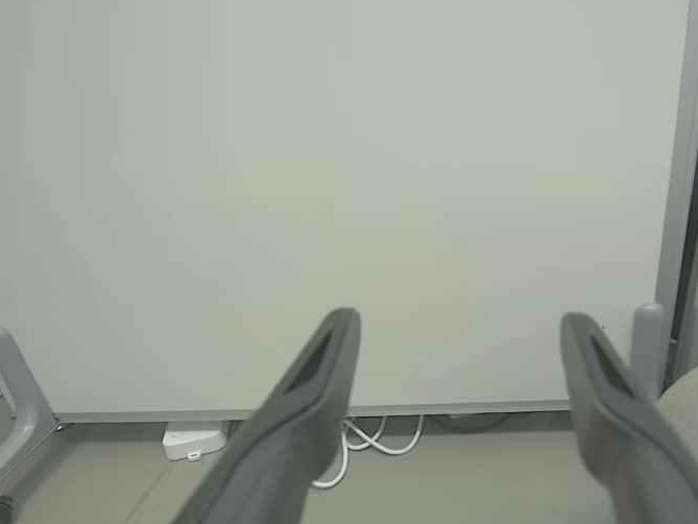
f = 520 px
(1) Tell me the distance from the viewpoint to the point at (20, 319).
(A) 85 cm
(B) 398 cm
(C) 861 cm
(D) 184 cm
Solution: A
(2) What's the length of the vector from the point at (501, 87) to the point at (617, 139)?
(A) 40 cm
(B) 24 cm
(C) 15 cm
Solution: C
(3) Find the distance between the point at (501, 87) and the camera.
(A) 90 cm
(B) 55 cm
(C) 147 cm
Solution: B
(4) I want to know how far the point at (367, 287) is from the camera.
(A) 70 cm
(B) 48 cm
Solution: A
